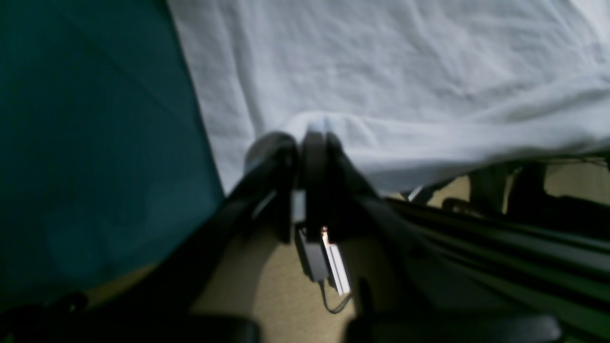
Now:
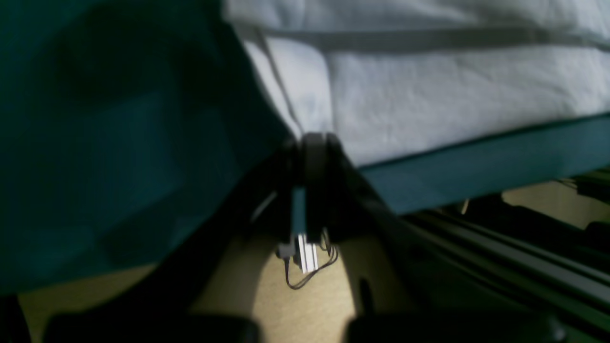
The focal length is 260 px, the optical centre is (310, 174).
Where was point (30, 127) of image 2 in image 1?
[83, 173]
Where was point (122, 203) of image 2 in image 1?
[139, 213]
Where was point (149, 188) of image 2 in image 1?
[155, 201]
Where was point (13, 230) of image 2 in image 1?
[77, 237]
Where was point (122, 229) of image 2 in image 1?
[141, 231]
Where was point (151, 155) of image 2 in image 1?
[154, 180]
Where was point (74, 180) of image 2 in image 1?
[110, 202]
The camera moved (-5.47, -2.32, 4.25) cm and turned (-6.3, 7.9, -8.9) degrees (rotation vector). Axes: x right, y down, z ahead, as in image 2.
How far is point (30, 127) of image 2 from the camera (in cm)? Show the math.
Same point in image 1: (83, 173)
Lens distortion: too large to triangulate
Depth ≈ 9.4 cm
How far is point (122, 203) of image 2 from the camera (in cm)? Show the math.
Same point in image 1: (139, 213)
Lens distortion: small
Corrected for the turn = (139, 213) rotated by (6.3, -7.9, 8.9) degrees = (81, 154)
Parallax in y = 154 - 203 = -49 px
Pixels from centre = 154 - 174 = -20 px
Depth = (focal length · move down - pixels from centre · move ahead) / parallax = (260 · (-2.32) - (-20) · 4.25) / (-49) = (-603.2 - (-85)) / (-49) = -518.2 / (-49) = 10.6 cm
